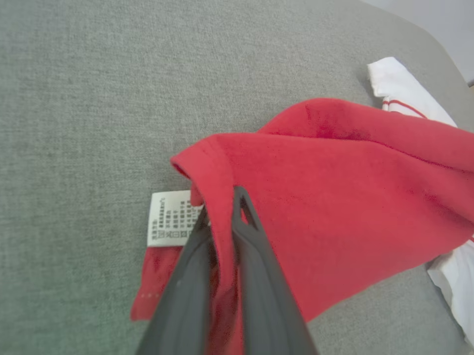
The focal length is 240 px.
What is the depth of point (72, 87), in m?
0.118
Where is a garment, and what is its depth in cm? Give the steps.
Pixel: (374, 196)
Edge pixels: (314, 99), (383, 278)
Size in pixels = sqrt((383 - 314)^2 + (278 - 99)^2) = 192 px
Physical size: about 12.5 cm
Depth = focal length * physical size / size in pixels = 240 * 12.5 / 192 = 15.6 cm
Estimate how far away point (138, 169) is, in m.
0.119
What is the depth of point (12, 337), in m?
0.085
